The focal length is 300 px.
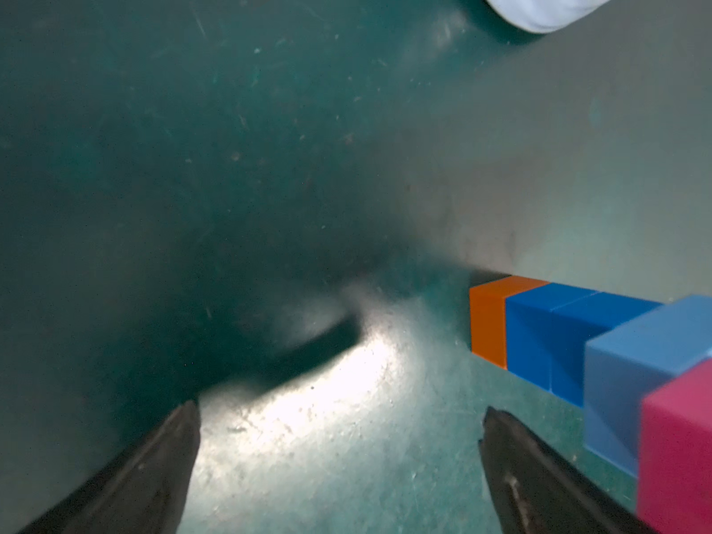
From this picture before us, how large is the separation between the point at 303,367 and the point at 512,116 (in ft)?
0.456

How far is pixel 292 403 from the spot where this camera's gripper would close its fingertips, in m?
0.024

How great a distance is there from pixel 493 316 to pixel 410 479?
0.262 ft

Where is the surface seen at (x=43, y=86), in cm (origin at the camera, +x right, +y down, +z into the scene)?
(-7.9, -4.3, 7.1)

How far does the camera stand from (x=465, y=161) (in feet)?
0.434

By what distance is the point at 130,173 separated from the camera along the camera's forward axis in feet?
0.265

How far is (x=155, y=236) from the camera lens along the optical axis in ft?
0.280

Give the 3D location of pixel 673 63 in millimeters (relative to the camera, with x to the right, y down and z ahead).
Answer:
(199, -120, 195)

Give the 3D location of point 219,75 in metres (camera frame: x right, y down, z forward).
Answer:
(-0.042, -0.054, 0.087)

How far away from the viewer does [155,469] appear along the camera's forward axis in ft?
0.234

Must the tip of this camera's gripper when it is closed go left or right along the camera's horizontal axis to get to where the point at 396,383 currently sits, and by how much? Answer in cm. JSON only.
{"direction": "right", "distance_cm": 2.2}

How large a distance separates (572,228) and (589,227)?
0.64 inches

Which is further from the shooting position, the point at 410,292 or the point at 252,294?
the point at 410,292

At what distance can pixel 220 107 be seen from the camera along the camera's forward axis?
0.088 meters

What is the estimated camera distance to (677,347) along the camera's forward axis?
7.9 centimetres

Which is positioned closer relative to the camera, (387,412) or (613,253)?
(387,412)

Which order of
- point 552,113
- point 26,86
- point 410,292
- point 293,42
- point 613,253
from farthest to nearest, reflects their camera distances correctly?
point 613,253 > point 552,113 > point 410,292 > point 293,42 > point 26,86

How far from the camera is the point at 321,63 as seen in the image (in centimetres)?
10.0

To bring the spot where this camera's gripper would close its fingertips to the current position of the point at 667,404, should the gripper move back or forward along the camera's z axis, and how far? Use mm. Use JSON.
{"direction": "back", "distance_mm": 33}

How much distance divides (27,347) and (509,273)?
18.2 cm

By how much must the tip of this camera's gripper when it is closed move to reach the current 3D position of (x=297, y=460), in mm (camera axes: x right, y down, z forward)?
(-18, 21, 18)

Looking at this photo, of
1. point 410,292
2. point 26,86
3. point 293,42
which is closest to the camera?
point 26,86

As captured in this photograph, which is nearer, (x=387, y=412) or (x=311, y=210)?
(x=311, y=210)

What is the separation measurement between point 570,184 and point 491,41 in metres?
0.083

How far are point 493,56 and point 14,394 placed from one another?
20.0 cm

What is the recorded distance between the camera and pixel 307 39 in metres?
0.097

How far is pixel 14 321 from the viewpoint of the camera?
0.243 ft
